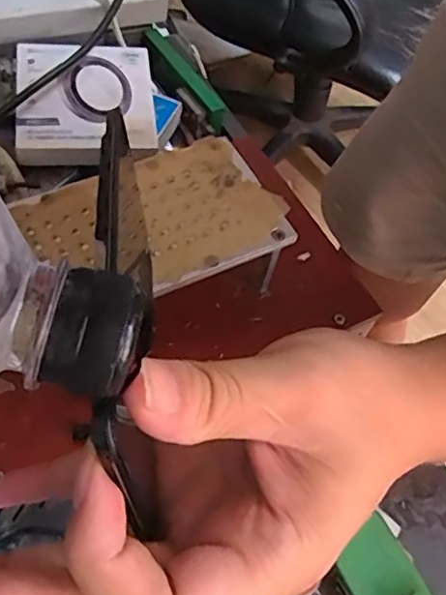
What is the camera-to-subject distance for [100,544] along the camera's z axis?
156 mm

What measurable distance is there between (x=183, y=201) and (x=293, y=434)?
0.17 m

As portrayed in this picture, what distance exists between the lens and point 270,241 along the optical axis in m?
0.32

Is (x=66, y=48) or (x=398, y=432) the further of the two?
(x=66, y=48)

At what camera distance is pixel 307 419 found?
18.5 cm

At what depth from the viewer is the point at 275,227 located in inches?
12.50

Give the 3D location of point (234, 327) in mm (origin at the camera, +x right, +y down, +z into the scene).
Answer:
(6, 17, 347)

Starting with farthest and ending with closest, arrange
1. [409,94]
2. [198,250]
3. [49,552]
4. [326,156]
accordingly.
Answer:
[326,156] > [409,94] > [198,250] > [49,552]

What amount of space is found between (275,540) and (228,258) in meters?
0.16

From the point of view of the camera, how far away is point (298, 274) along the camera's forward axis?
1.209 ft

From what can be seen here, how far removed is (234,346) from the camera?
342 millimetres

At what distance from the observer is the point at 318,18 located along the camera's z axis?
1.22 meters

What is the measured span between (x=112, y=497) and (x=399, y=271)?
0.62 metres

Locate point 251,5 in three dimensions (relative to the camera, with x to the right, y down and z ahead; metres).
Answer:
(0.063, -0.656, 1.305)

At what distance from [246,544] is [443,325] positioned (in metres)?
1.18

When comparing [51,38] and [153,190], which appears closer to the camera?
[153,190]

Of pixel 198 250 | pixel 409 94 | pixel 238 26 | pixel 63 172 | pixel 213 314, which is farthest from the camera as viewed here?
pixel 238 26

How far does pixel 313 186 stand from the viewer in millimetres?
1533

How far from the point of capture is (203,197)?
322 mm

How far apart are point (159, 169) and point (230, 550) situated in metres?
0.21

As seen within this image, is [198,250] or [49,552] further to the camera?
[198,250]

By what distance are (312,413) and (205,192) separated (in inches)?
6.73

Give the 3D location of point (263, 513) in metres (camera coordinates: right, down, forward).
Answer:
(0.012, 0.063, 0.180)
